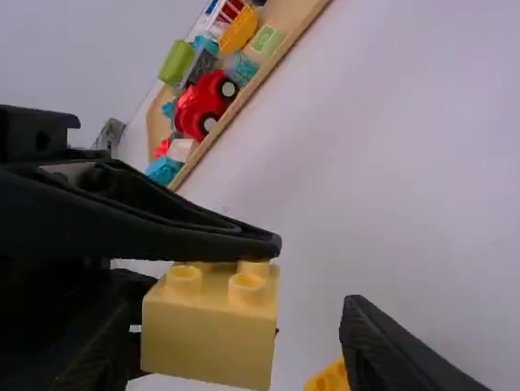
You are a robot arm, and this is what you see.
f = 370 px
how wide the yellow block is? ~1.2 inches.
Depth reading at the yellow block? ~3.4 inches.
